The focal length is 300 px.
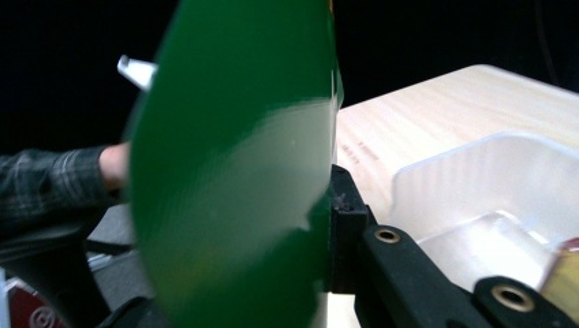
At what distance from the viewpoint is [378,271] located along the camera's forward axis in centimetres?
6.2

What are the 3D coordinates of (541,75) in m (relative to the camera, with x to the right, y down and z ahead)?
(1.008, -0.352, 1.177)

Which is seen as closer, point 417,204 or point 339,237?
point 339,237

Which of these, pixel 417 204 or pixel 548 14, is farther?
pixel 548 14

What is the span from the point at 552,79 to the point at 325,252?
59.97 inches

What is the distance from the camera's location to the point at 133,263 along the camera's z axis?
3.918ft

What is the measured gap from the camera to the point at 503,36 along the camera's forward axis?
4.016ft

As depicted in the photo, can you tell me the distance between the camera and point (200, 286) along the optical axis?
49 millimetres

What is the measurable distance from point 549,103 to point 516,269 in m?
0.312

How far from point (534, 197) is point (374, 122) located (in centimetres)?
25.9

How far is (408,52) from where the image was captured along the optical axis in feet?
3.546

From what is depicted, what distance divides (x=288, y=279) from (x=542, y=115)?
1.649 ft

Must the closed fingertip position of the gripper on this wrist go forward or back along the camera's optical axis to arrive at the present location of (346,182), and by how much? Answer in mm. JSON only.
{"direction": "back", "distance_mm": 21}

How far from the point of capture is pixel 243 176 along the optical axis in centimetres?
5.3

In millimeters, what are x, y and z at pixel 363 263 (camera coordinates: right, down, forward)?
(18, 23, 70)

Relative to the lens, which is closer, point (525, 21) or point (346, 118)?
point (346, 118)

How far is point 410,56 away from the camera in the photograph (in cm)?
109.0

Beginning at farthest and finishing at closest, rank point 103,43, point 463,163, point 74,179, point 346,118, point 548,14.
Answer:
point 548,14 → point 103,43 → point 346,118 → point 74,179 → point 463,163

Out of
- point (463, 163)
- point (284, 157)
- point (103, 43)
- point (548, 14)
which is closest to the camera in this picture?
point (284, 157)

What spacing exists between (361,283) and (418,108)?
480 millimetres

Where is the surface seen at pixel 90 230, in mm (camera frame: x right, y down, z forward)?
(-247, 83, 367)

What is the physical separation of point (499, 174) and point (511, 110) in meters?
0.228

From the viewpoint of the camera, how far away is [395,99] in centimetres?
53.7

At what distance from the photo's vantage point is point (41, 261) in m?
0.377

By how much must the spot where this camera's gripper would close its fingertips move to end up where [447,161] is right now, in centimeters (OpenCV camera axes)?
(12.9, -0.8, 14.6)

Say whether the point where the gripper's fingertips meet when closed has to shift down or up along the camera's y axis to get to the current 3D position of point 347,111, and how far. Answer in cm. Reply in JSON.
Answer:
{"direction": "up", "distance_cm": 10.1}

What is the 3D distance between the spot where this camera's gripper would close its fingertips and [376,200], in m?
0.261
